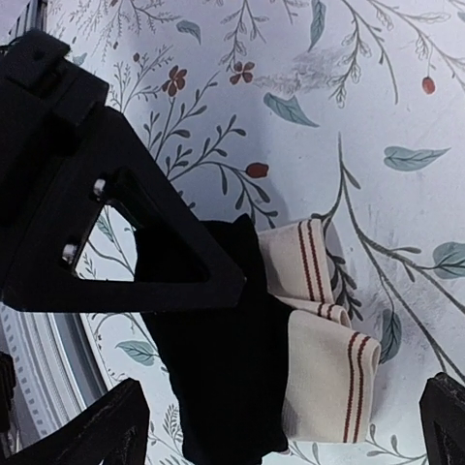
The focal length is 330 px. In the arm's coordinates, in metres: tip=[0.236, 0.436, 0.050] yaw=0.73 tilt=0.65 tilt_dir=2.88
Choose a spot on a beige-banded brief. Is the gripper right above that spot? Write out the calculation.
Beige-banded brief: pixel (319, 378)
Spot straight below the gripper: (310, 372)
Gap right in the picture ~ 0.003 m
Gap up in the picture ~ -0.003 m
Picture right, in the arm's axes = (cos(yaw), sin(yaw)) = (cos(0.73), sin(0.73)) = (0.745, 0.667)
Picture up, in the arm's axes = (-sin(yaw), cos(yaw)) = (-0.667, 0.745)
Move = gap right * picture right + gap up * picture up = 0.003 * (0.745, 0.667) + (-0.003) * (-0.667, 0.745) = (0.004, 0.000) m
Target = tip + move = (0.236, 0.436) + (0.004, 0.000) = (0.240, 0.436) m
Length of the move = sqrt(0.004**2 + 0.000**2) = 0.004 m
Lined up (within 0.02 m)? 0.004 < 0.02, so yes
